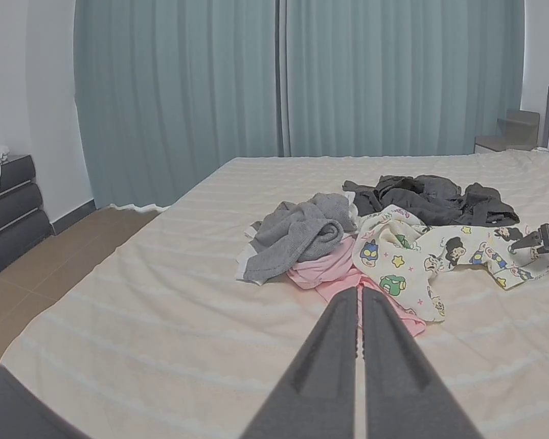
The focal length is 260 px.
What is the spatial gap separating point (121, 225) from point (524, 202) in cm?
226.3

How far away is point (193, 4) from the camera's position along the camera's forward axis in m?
1.326

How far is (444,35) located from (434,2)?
222 millimetres

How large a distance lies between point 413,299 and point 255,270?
0.302 metres

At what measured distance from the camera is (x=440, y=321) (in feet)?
1.216

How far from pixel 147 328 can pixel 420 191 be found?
72.6 cm

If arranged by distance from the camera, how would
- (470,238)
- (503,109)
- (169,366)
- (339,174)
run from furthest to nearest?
(503,109) → (339,174) → (470,238) → (169,366)

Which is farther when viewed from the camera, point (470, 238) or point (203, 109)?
point (203, 109)

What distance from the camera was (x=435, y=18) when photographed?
107.8 centimetres

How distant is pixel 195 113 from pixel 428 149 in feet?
5.086

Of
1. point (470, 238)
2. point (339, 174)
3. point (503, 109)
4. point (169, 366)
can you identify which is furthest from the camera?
point (503, 109)

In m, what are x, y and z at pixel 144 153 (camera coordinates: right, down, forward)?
(-0.931, -0.414, 1.822)

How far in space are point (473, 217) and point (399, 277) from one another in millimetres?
326

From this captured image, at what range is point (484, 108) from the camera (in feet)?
4.413

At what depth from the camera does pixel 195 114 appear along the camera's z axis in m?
1.636

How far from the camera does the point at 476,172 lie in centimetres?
93.2

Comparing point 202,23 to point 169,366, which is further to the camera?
point 202,23

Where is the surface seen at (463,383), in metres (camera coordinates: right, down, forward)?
(0.227, 0.237, 0.277)

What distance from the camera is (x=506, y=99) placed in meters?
1.269

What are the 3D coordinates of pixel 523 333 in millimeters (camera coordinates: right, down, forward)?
(364, 212, 292)

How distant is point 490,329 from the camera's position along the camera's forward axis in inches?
12.89

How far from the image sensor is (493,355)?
0.950 feet

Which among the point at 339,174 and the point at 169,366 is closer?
the point at 169,366
